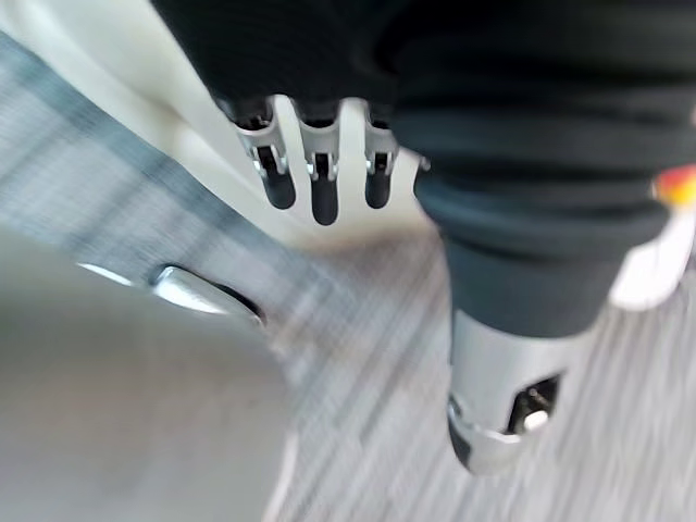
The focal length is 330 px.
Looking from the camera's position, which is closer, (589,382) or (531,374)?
(531,374)

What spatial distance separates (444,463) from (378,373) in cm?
27.3

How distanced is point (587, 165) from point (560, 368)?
8.5 centimetres

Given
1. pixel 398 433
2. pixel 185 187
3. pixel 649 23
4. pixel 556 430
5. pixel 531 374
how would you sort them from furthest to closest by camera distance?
pixel 556 430 → pixel 398 433 → pixel 185 187 → pixel 531 374 → pixel 649 23

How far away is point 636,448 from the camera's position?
3.833 ft

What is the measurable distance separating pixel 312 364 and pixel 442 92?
1.831 ft

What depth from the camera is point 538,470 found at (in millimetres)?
873

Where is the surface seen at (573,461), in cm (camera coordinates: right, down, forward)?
(63.2, 56.4, 95.8)

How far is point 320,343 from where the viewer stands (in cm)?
58.7

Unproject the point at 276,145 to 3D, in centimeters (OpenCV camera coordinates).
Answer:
(-4.3, -6.6, 17.5)

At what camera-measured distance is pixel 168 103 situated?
28.8cm

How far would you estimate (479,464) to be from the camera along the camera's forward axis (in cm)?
16.7

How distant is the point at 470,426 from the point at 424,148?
13.9 centimetres

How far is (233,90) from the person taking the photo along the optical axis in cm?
10.6

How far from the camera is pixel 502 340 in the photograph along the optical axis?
0.122m

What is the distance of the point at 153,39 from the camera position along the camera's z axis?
0.241 m

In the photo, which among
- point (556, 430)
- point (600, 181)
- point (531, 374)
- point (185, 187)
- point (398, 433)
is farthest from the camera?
point (556, 430)

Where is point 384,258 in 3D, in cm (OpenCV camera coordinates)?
(5.4, -2.1, 65.0)

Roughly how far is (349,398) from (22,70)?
2.369ft

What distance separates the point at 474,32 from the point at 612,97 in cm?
3.3

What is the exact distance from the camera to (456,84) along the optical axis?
0.222ft

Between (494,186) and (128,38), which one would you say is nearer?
(494,186)

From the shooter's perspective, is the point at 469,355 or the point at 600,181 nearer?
the point at 600,181
